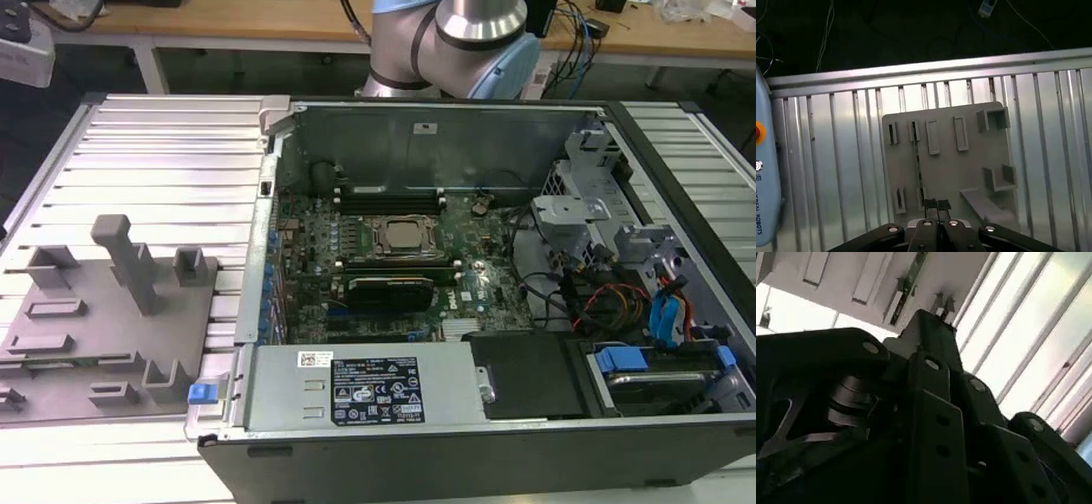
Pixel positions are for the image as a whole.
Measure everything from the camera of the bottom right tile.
Depth-wise, how much farther is the point at (1023, 363) than the point at (821, 494), in cm? Write numbers in words. Answer: Thirty-three centimetres
Could you check if the point at (786, 268) is closer to the camera than 16 centimetres? (yes/no) Answer: No
depth of the point at (950, 333)
Give it in cm. Write numbers in words. Answer: Sixteen centimetres
Distance of the point at (953, 434) relative to the point at (786, 268), in cm? Write numbers in words. Answer: Twenty-nine centimetres
how far the point at (1090, 279) from the point at (821, 494)
Give it in cm. Write numbers in words. Answer: Thirty-four centimetres
Along the viewing direction, how far away is the point at (1090, 279), in cm? Write numbers in words. Answer: Thirty-five centimetres
